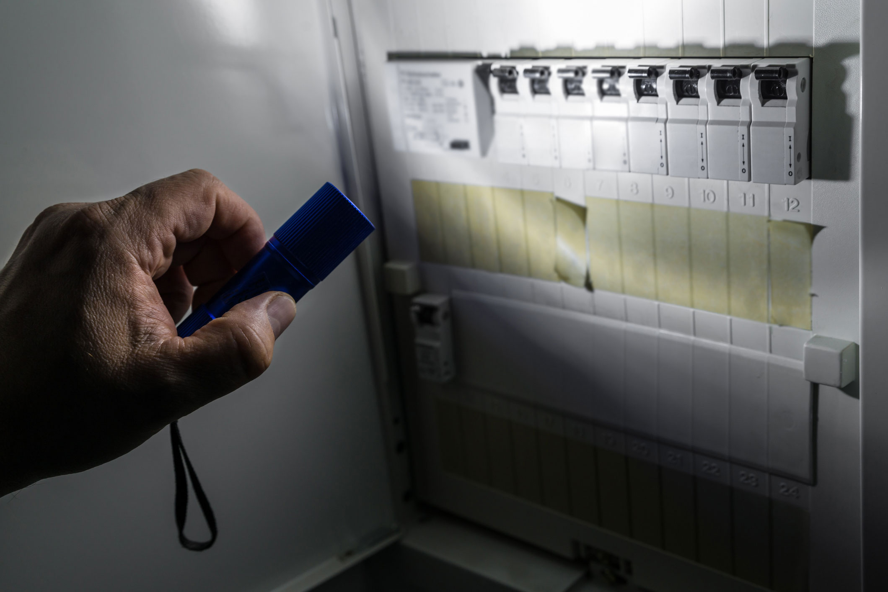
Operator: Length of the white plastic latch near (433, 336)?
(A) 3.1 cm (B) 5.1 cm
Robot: B
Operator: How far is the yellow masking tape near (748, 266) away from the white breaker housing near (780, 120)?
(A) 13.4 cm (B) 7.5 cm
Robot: B
